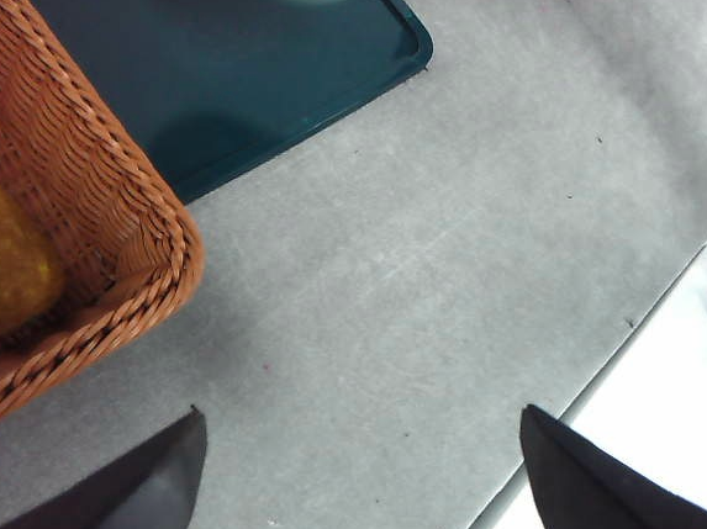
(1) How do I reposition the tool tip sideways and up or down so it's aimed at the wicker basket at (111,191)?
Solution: Left: 4.8 inches, then up: 0.8 inches
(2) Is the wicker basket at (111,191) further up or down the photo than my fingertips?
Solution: Up
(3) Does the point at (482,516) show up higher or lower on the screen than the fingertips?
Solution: Lower
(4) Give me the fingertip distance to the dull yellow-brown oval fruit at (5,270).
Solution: Roughly 7.5 inches
